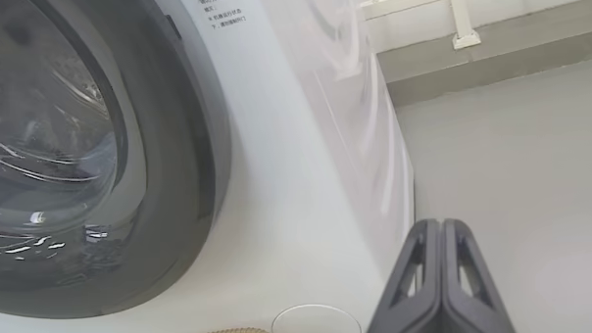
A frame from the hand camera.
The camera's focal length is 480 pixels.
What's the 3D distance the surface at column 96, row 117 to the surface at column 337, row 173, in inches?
8.7 in.
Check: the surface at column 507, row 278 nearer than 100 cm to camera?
Yes.
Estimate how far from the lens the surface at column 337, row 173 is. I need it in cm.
48.1 cm.
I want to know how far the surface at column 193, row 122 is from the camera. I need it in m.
0.424 m.
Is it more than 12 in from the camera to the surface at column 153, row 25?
Yes.
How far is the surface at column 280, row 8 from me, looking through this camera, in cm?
44.1 cm.
